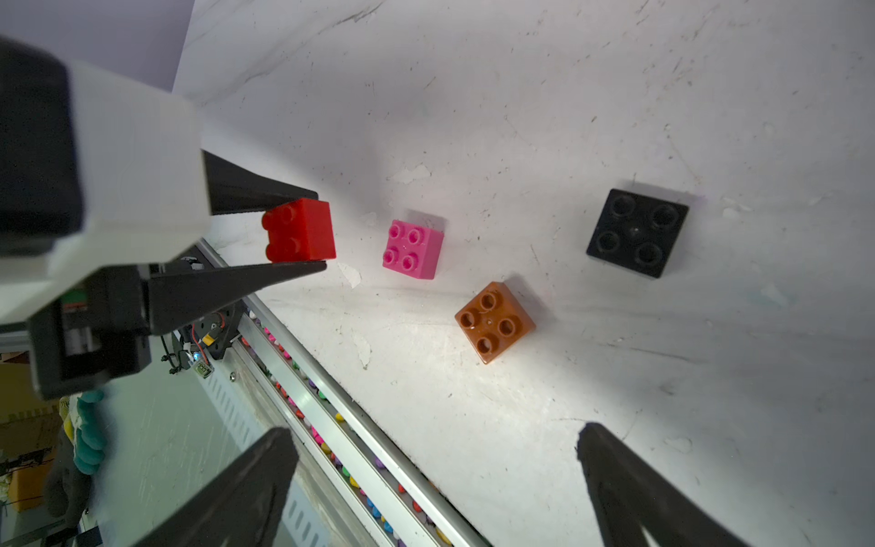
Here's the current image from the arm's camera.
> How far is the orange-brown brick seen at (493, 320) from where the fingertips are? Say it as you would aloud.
nine centimetres
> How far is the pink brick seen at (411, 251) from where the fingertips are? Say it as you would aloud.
twelve centimetres
